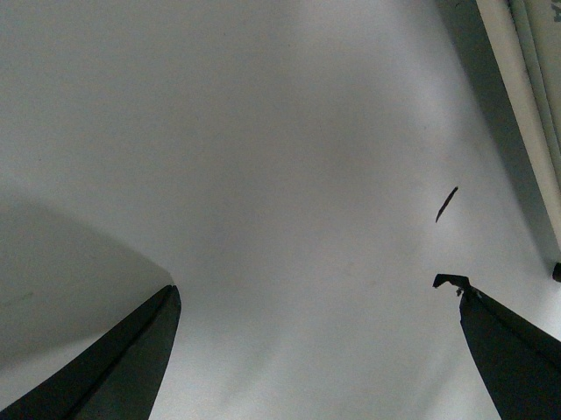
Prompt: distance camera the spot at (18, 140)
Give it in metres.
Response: Its depth is about 0.073 metres.

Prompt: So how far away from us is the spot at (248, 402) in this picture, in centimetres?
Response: The depth is 12.2 centimetres.

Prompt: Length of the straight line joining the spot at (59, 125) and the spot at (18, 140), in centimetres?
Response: It's about 0.8 centimetres.

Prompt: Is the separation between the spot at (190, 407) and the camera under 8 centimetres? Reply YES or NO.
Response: NO.

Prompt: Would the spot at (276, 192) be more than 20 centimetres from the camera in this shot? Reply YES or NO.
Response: NO.

